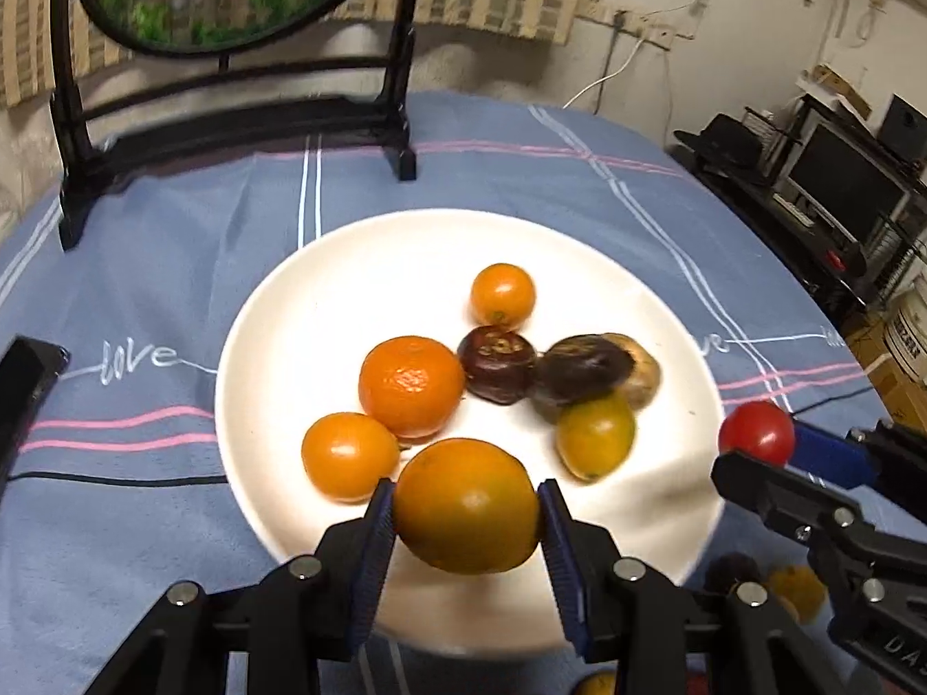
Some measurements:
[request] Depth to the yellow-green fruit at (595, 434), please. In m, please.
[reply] Roughly 0.17 meters.
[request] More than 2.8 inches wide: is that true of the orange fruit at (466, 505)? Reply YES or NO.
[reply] NO
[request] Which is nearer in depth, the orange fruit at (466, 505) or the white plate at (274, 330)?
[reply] It looks like the orange fruit is nearer.
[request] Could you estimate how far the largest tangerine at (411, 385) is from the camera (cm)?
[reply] Close to 17 centimeters.
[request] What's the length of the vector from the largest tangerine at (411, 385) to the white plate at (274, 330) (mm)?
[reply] 85 millimeters or so.
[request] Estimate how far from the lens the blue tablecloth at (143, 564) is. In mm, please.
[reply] 133 millimeters.
